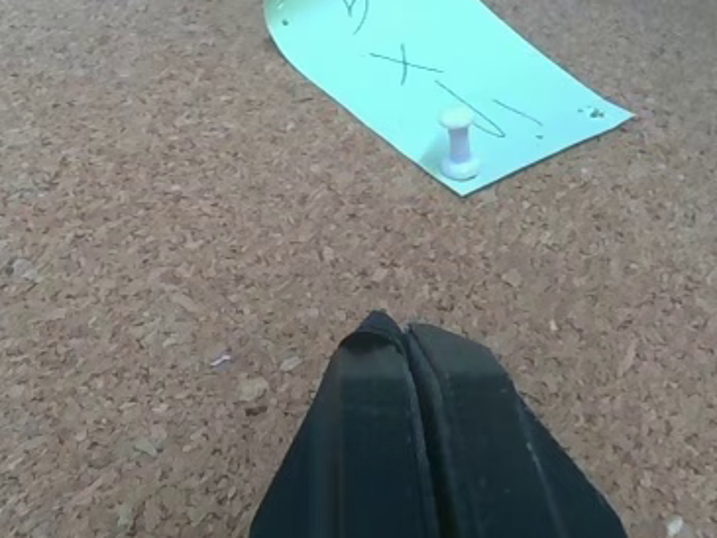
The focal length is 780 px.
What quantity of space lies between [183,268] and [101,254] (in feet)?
0.046

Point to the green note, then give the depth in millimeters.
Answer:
(439, 52), 183 millimeters

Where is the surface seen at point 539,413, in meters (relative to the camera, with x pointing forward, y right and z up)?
(0.110, 0.026, -0.021)

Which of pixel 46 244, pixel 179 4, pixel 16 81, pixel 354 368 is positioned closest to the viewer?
pixel 354 368

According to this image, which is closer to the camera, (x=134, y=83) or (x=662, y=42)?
(x=134, y=83)

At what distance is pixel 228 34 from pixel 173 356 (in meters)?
0.099

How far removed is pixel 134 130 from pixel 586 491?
0.373 ft

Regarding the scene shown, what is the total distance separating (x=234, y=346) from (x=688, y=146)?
10.6cm

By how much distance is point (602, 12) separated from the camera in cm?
20.7

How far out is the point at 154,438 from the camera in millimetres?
101

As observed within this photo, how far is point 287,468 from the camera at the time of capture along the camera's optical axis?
7.7cm

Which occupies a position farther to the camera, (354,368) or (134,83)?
(134,83)

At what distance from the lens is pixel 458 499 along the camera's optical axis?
65 millimetres

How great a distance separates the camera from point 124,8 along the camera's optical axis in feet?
0.619

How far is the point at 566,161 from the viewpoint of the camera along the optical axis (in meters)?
0.155

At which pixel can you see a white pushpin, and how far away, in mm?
(458, 142), 151 mm

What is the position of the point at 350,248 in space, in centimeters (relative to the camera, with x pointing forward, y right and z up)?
(13.1, -0.1, 0.3)

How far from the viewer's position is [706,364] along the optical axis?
11.8 centimetres

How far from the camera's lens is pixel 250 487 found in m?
0.097
